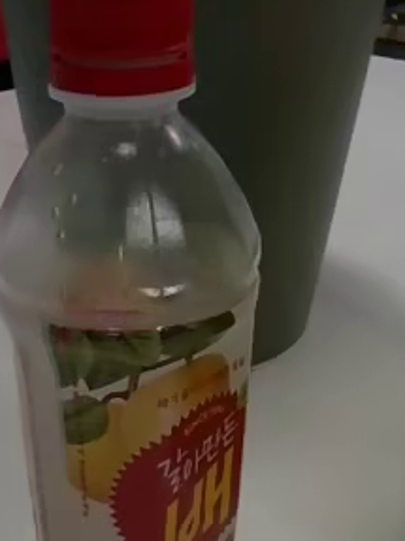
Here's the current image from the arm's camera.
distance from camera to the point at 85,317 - 16 centimetres
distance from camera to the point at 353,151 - 77 centimetres
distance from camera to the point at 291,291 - 41 centimetres
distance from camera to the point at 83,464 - 18 centimetres
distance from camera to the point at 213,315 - 17 centimetres
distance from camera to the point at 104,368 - 17 centimetres
